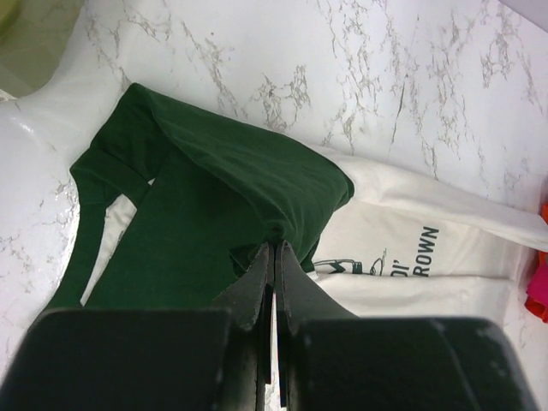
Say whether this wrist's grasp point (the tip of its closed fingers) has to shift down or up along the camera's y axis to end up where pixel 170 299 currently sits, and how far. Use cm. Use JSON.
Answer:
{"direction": "down", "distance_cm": 8.1}

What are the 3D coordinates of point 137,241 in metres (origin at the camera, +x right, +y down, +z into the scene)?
(-0.147, 0.035, 0.347)

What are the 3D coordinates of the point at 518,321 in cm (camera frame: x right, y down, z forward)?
(41.7, 19.9, 57.7)

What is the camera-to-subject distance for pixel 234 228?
14.97 inches

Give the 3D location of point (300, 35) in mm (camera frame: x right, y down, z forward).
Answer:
(25, -207, 404)

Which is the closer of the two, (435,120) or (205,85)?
(205,85)

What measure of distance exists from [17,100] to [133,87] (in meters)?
0.10

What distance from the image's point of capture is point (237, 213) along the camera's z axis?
0.38m

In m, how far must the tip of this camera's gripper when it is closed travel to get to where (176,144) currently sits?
0.21

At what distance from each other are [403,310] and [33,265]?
0.46 m

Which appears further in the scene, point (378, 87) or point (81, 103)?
point (378, 87)

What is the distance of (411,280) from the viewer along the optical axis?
48.4cm

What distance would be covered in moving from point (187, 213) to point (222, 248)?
0.182 ft

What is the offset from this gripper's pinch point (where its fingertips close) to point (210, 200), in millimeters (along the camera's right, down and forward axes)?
(-74, -25, 220)

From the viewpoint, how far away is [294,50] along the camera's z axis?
0.40 meters

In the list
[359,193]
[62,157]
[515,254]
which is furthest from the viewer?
[515,254]

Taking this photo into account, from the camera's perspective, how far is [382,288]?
18.32 inches

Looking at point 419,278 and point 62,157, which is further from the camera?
point 419,278

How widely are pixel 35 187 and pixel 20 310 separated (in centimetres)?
11.9

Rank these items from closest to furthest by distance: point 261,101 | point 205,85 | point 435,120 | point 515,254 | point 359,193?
point 205,85 < point 261,101 < point 359,193 < point 435,120 < point 515,254

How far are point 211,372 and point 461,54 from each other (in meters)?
0.60

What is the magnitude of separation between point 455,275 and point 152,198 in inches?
17.84

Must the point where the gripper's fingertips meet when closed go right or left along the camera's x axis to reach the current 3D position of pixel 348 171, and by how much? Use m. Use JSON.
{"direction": "right", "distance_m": 0.087}

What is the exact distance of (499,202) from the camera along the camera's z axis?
54.3 centimetres

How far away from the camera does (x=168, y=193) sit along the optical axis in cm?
35.5

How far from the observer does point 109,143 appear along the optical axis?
331 mm

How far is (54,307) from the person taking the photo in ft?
1.06
